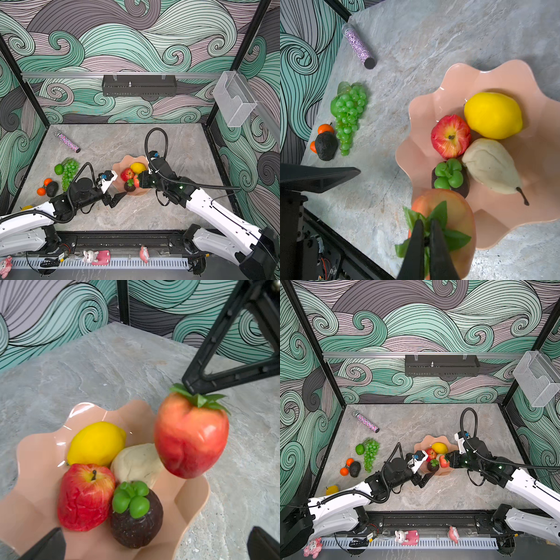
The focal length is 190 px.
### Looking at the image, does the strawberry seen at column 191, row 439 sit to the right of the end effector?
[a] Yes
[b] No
[a] Yes

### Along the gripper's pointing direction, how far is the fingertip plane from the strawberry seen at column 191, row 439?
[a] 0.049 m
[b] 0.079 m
[a] 0.049 m

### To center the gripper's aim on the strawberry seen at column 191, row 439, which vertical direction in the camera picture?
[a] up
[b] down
[a] up

